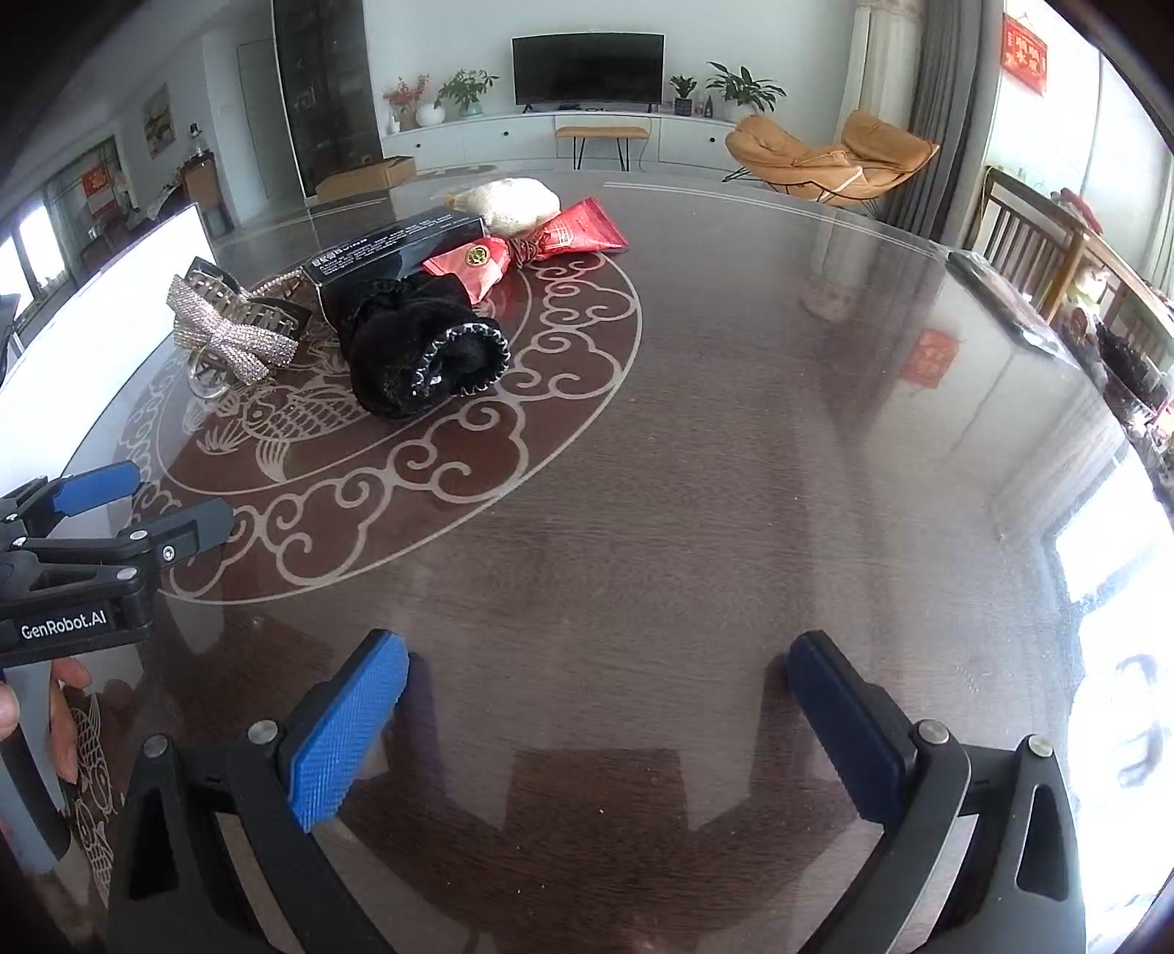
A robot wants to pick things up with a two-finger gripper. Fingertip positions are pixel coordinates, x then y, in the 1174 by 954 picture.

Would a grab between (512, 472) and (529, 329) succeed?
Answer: No

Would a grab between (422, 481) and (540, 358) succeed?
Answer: No

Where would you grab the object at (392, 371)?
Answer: [[325, 413], [534, 343]]

